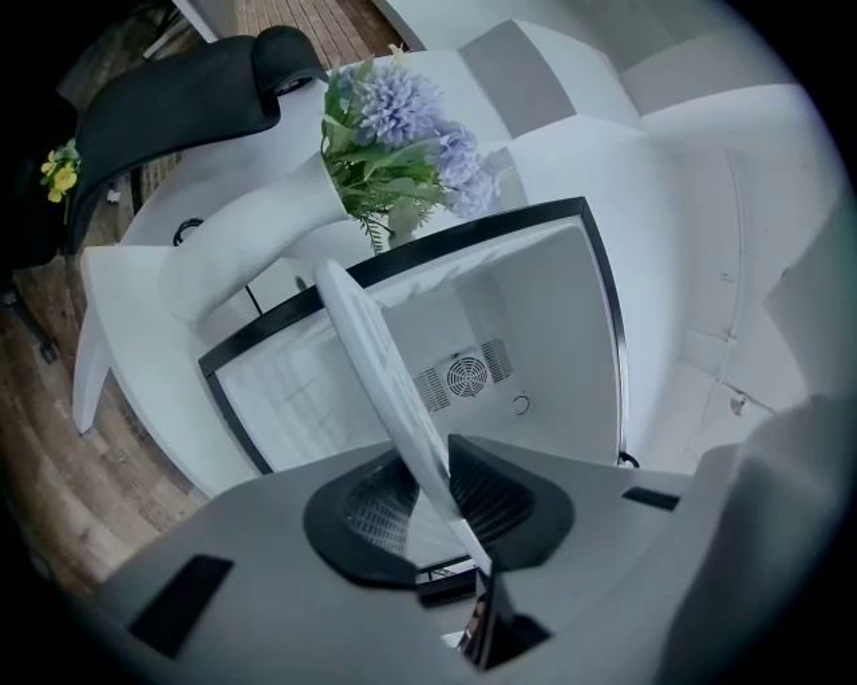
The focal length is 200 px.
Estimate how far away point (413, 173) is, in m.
0.123
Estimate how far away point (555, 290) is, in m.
0.235
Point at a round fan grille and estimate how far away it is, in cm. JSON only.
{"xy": [469, 375], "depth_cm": 37.8}
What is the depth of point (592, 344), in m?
0.210
